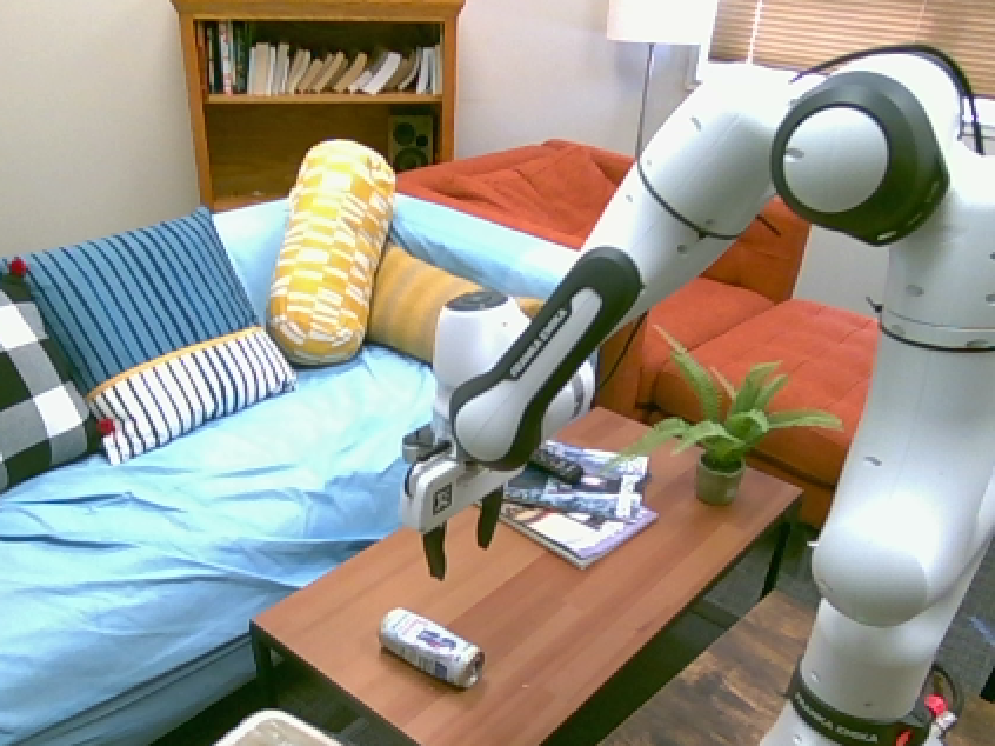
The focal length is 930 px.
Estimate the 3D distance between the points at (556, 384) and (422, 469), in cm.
23.1
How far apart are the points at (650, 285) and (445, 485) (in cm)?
35.3
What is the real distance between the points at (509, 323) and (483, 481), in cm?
21.6
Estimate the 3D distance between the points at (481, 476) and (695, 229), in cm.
41.5
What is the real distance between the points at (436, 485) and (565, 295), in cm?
29.9
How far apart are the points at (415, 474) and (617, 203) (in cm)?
36.2
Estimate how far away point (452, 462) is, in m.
1.05
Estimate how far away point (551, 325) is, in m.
0.82
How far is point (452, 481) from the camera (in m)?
1.06
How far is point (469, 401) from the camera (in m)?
0.89
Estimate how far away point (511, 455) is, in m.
0.89
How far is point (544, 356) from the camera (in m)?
0.84
